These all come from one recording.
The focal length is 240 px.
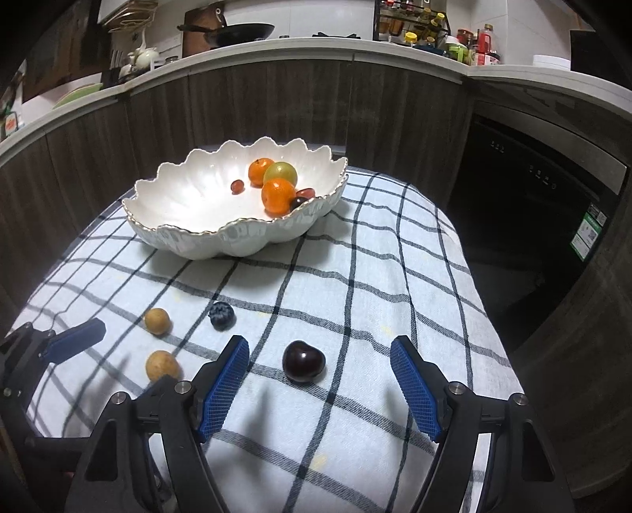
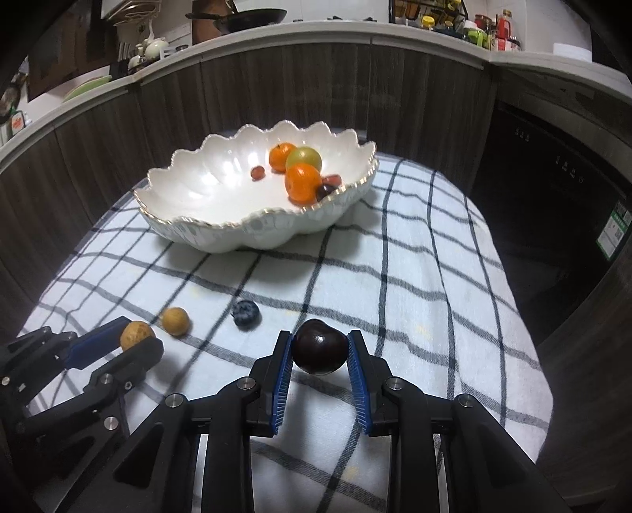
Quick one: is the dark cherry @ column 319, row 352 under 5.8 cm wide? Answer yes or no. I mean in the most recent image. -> yes
